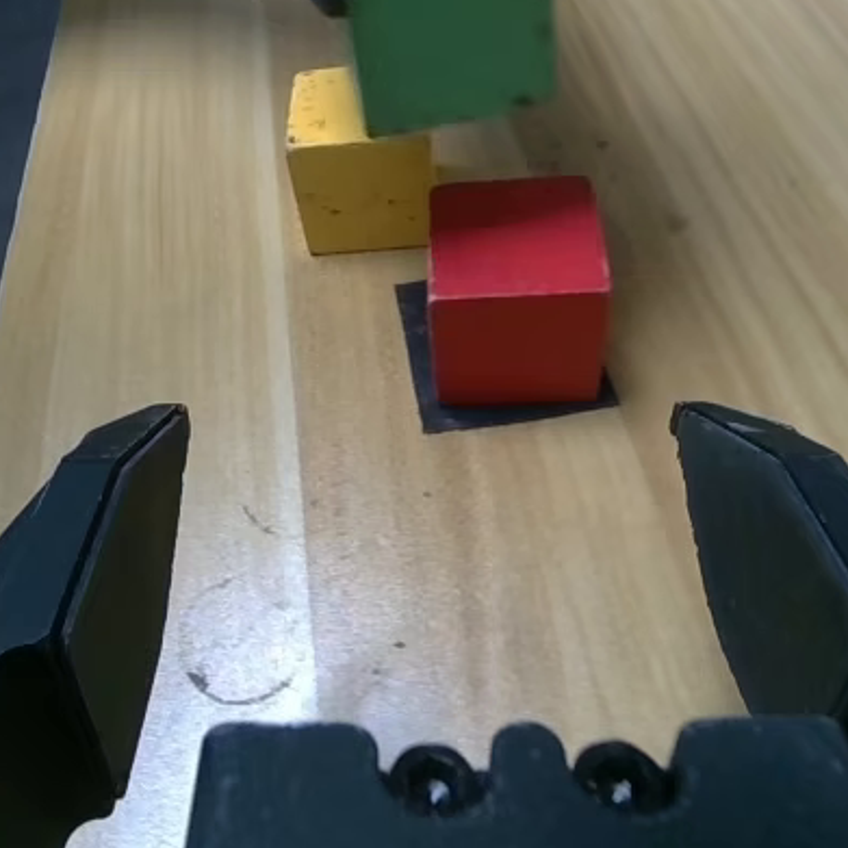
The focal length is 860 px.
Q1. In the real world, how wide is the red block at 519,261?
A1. 3.8 cm

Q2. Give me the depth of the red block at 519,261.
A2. 19.2 cm

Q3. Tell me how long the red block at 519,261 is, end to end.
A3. 5.4 cm

